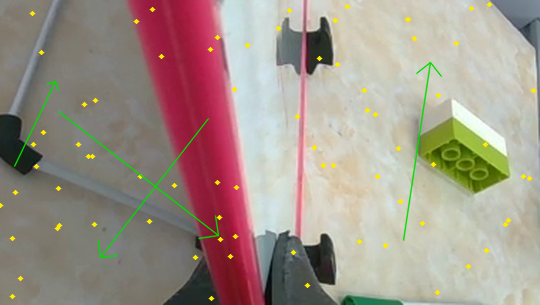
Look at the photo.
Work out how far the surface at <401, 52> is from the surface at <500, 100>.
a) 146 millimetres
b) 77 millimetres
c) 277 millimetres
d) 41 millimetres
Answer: a)
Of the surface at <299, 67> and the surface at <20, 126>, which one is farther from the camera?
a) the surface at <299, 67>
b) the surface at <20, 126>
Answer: a)
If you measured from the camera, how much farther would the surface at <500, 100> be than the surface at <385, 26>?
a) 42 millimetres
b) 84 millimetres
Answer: b)
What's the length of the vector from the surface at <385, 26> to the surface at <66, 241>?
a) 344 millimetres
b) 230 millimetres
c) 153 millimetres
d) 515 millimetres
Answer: a)
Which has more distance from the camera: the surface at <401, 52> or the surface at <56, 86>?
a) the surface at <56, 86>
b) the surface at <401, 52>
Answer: b)
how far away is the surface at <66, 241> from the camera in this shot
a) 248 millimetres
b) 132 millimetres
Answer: a)
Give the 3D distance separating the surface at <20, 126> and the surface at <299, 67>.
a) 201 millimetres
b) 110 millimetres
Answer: a)
